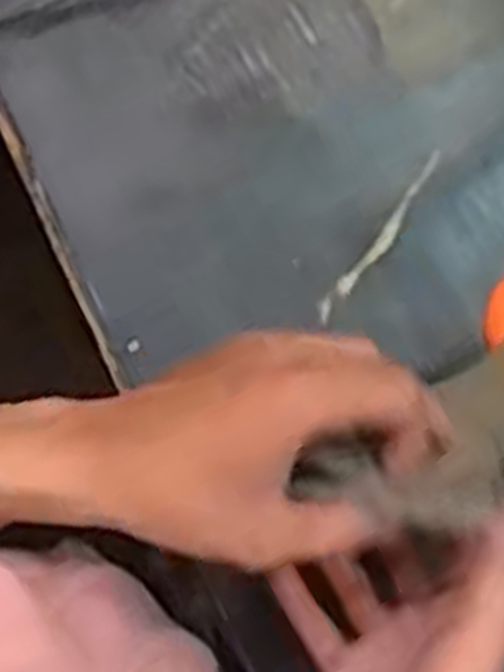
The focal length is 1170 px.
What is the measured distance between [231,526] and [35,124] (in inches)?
11.50

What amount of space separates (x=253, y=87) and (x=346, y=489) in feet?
0.871

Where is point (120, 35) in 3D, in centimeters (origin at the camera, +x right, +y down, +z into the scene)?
(-7.5, -17.1, 65.8)

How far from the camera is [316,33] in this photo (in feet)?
2.152

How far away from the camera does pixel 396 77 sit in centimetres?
65.6

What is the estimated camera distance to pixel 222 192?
0.645m

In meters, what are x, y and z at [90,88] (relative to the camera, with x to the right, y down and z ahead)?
(-0.091, -0.139, 0.654)

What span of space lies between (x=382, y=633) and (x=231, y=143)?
271 millimetres

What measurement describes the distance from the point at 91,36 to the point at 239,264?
157 millimetres

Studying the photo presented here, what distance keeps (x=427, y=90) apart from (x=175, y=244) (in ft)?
0.555

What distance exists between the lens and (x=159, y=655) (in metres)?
0.481

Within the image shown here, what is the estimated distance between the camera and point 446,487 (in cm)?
48.0

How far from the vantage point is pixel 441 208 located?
642 mm

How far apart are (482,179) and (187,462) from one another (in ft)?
0.917

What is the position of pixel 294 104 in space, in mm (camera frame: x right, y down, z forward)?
(24, -131, 651)

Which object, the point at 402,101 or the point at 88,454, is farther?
the point at 402,101

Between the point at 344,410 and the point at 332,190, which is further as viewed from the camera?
the point at 332,190

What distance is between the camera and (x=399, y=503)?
0.481 meters

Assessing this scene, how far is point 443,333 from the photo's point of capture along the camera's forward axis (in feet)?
2.053

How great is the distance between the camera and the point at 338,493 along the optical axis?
48.3 centimetres
